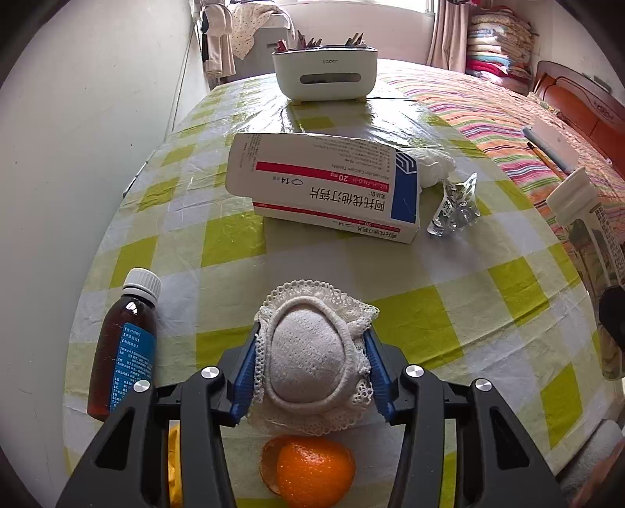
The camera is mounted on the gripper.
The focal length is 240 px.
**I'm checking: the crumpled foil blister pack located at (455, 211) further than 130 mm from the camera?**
Yes.

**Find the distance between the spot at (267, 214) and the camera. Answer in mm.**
Approx. 187 mm.

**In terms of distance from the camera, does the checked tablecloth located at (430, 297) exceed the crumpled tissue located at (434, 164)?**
No.

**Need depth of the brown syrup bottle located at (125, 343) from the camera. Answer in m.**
Approx. 0.104 m.

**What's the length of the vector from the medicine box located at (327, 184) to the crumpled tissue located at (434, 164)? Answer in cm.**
Approx. 11.3 cm.

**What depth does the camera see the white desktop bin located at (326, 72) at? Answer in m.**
Approx. 0.326 m.

